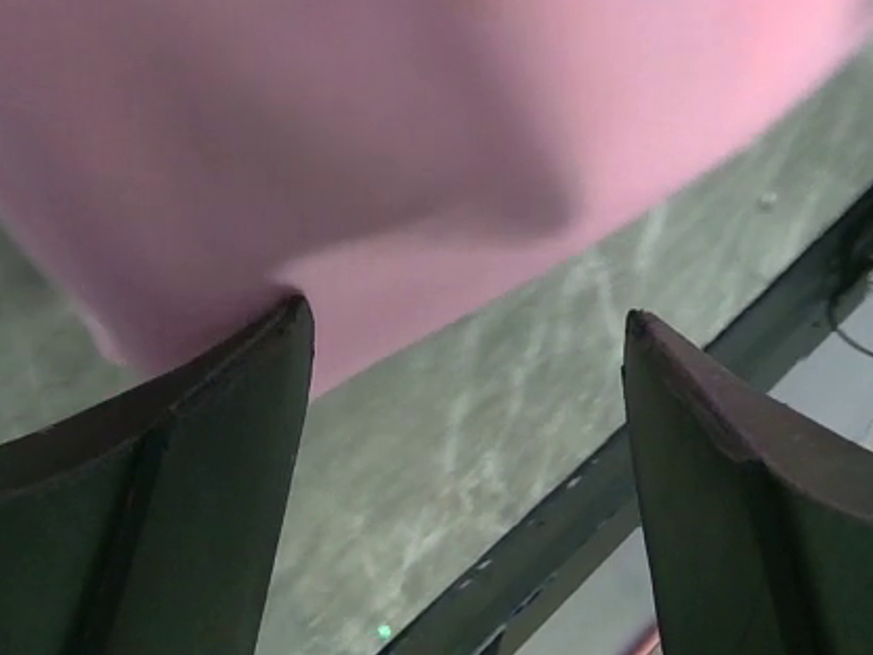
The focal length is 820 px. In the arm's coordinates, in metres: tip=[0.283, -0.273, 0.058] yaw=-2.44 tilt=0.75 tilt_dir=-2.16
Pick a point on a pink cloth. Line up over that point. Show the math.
Pink cloth: pixel (359, 13)
Going straight down, the gripper lands at: (380, 251)
Offset right in the picture: about 0.002 m
Offset up in the picture: about 0.049 m
Picture right, in the arm's axes = (cos(yaw), sin(yaw)) = (cos(-2.44), sin(-2.44)) = (-0.764, -0.645)
Picture up, in the arm's axes = (-sin(yaw), cos(yaw)) = (0.645, -0.764)
Move = offset right * picture right + offset up * picture up = 0.002 * (-0.764, -0.645) + 0.049 * (0.645, -0.764) = (0.030, -0.039) m
Goal = tip + move = (0.283, -0.273) + (0.030, -0.039) = (0.313, -0.312) m
Distance to move = sqrt(0.030^2 + (-0.039)^2) = 0.049 m
Lined up to begin with (within 0.02 m)? 0.049 >= 0.02, so no
